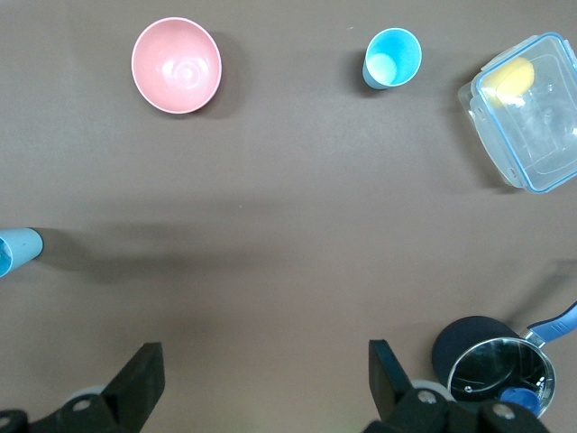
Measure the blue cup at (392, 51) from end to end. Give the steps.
Real size ≈ 8.6 cm
Edges: (392, 28), (392, 87)
Size in pixels = 87 - 28 = 59 px
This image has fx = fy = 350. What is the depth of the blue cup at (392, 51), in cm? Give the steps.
Depth = focal length * real size / size in pixels = 350 * 8.6 / 59 = 51.0 cm
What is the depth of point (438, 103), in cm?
56.4
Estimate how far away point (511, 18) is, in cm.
53.8
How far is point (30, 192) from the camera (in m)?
0.606
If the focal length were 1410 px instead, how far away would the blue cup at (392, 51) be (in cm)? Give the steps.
Depth = focal length * real size / size in pixels = 1410 * 8.6 / 59 = 205.5 cm
